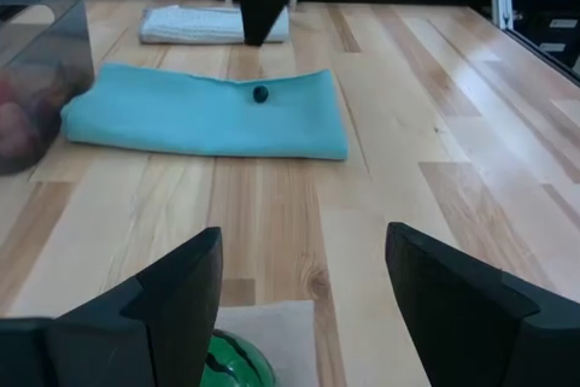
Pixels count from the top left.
Left/right offset of the green toy melon seen at (234, 362) with respect to the end effector (inches)? Number only. Use signs: + is right.
-0.8
